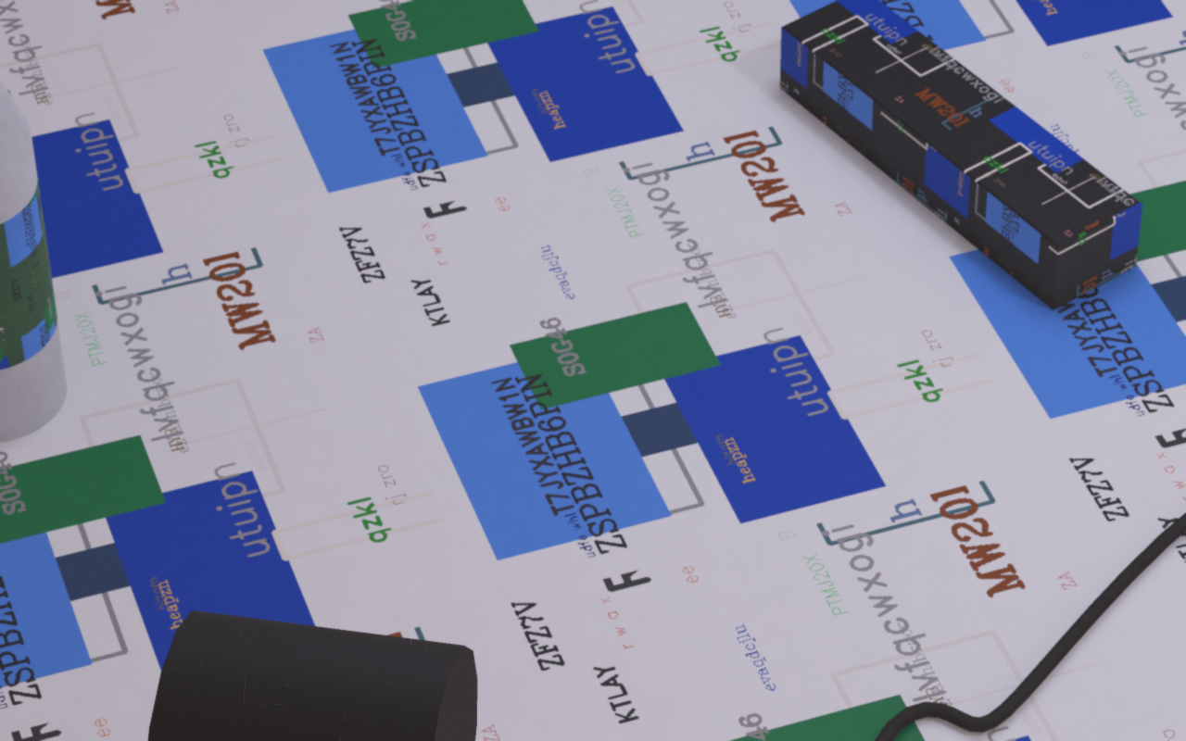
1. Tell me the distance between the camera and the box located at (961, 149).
5.7 feet
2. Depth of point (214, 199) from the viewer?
5.8 feet
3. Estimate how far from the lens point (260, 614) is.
5.2 feet
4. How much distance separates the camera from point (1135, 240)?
5.7 feet
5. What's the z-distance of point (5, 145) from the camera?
5.2 feet
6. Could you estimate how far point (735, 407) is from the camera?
5.5 feet
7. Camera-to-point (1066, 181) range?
5.7 feet
